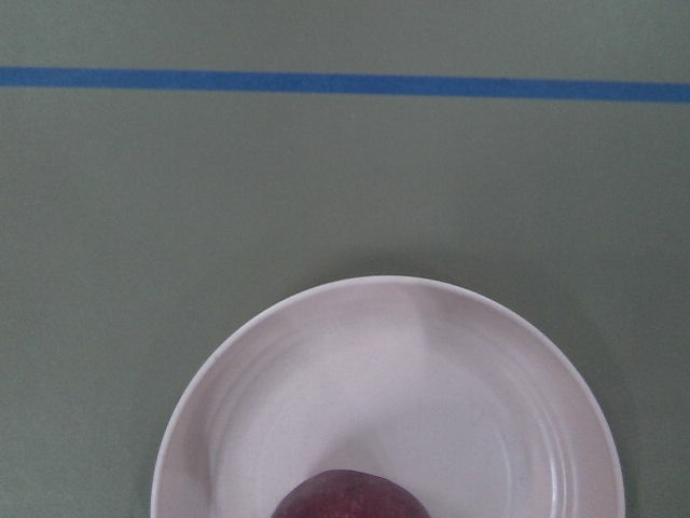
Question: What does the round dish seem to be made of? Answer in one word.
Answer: Plastic

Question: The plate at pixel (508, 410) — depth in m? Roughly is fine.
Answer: 0.22 meters

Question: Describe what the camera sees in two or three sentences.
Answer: A pale pink round dish sits on a plain grey-green surface, cut off by the bottom edge of the photo. A dark red, rounded object that looks like a fruit lies in it, only partly in view. A strip of blue runs across the surface near the top.

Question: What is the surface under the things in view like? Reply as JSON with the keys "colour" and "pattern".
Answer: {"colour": "grey-green", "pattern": "plain, with one blue stripe across it"}

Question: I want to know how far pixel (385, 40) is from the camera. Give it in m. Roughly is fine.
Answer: 0.23 meters

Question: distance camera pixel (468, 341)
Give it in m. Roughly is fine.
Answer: 0.22 meters

